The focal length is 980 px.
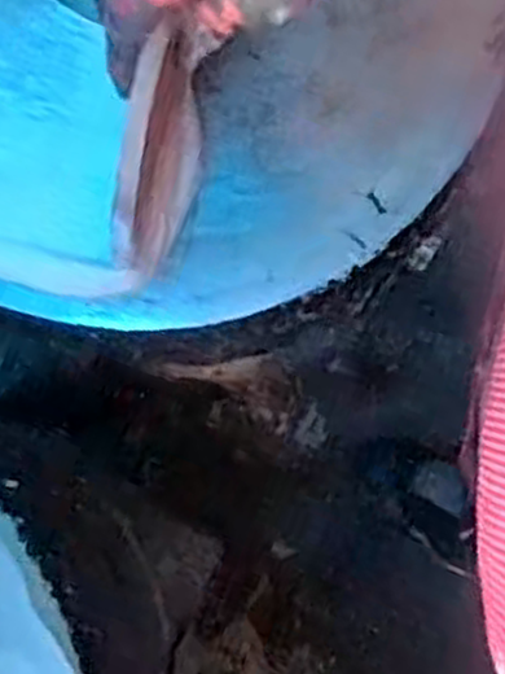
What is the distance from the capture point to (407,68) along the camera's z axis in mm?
465

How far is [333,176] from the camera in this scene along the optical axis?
45.8cm

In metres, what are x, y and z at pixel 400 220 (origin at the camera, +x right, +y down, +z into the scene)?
(0.071, -0.056, 0.462)

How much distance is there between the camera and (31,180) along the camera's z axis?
17.77 inches

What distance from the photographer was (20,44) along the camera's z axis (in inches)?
18.06

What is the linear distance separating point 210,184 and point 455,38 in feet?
0.471

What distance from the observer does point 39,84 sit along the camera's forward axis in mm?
457

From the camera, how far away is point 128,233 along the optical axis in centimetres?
39.1

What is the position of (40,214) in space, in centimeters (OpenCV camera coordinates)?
(-9.8, -5.8, 44.6)

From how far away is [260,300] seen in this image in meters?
0.456

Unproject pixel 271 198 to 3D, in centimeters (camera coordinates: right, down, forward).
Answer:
(0.9, -6.6, 45.5)

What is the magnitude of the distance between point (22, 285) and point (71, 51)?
0.378ft

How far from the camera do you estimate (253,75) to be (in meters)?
0.456

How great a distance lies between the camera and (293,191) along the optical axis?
456 mm
